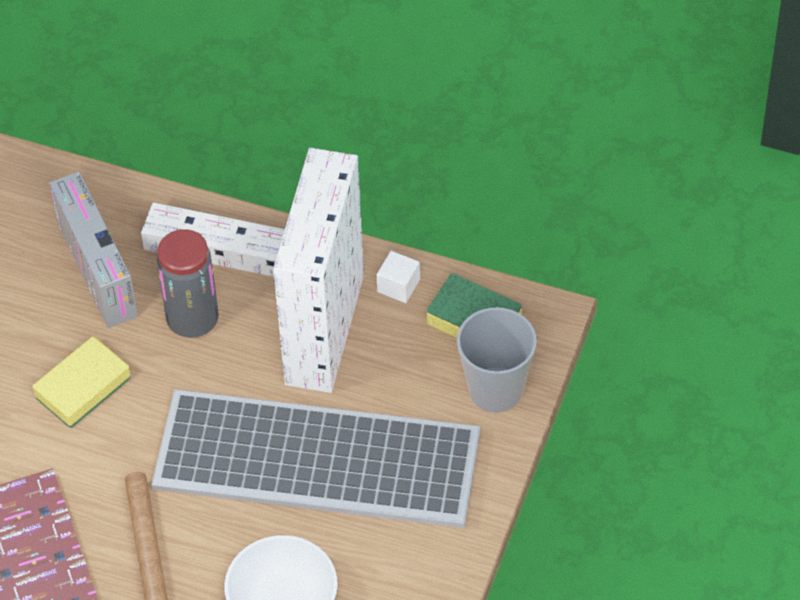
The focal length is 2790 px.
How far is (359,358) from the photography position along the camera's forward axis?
3.272 m

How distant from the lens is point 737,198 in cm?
437.2

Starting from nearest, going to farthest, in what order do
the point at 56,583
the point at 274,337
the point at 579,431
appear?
the point at 56,583, the point at 274,337, the point at 579,431

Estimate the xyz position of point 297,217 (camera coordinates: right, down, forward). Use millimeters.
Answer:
(-114, -91, 3097)

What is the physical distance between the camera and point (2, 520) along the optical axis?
3.139 meters

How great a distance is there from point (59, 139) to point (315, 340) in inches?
55.57

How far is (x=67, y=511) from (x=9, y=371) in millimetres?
216

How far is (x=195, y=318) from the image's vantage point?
10.677 feet

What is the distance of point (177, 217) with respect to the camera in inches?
131.81

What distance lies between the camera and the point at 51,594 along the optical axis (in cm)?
308.5

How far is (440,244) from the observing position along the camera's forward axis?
433.3 centimetres

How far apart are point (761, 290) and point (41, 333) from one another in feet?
4.521

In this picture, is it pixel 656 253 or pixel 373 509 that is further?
pixel 656 253

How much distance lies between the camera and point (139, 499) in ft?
10.302

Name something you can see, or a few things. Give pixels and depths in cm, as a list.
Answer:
- jar (187, 283): 319.4 cm
- box (219, 236): 333.1 cm

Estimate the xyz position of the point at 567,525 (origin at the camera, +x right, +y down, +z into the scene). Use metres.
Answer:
(0.243, 0.326, 4.045)

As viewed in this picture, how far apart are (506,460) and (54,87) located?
158.9 centimetres

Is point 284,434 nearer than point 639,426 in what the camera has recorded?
Yes
